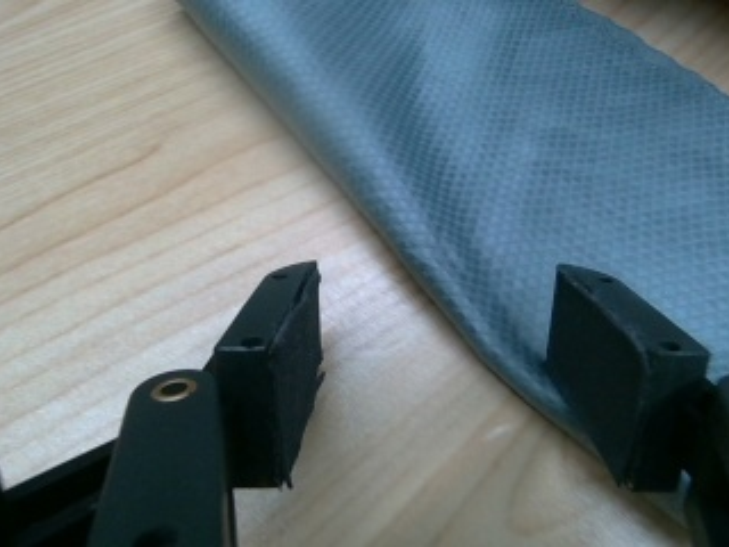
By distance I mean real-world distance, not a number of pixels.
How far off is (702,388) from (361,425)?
0.201 ft

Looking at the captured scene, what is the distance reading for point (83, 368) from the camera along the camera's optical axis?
0.359 ft

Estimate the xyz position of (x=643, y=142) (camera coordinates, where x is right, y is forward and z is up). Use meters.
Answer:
(0.081, 0.139, 0.038)

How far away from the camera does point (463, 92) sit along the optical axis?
15.0 cm

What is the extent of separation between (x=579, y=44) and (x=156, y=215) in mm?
143

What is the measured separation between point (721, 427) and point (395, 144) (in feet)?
0.318

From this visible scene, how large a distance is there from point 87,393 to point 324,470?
0.053 metres

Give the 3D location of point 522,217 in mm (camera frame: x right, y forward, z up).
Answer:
(41, 126, 14)

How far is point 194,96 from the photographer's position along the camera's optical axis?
0.498ft

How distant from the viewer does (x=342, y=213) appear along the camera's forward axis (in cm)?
12.9

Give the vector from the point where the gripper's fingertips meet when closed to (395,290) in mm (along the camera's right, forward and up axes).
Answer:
(-8, 4, 4)

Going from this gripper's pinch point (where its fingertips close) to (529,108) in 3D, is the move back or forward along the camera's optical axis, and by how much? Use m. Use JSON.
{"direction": "forward", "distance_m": 0.034}

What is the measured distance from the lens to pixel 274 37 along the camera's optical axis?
0.470 feet

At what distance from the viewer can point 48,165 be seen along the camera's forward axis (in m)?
0.139

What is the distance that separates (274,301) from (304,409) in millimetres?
19

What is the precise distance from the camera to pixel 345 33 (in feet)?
0.499

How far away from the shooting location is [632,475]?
0.228ft

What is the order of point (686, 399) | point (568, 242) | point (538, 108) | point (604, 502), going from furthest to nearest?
1. point (538, 108)
2. point (568, 242)
3. point (604, 502)
4. point (686, 399)

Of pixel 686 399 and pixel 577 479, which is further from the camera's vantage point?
pixel 577 479

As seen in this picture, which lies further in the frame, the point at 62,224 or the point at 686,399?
the point at 62,224

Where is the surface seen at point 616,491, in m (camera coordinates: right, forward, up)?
(0.049, 0.094, -0.043)

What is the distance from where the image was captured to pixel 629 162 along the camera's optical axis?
0.135 m

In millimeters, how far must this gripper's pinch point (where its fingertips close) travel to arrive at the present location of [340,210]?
36

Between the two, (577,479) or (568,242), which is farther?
(568,242)

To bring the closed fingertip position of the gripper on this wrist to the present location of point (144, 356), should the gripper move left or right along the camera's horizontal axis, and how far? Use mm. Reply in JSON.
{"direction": "left", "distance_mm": 63}

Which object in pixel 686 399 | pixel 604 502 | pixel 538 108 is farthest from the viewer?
pixel 538 108

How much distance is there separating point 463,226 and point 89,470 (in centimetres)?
9.2
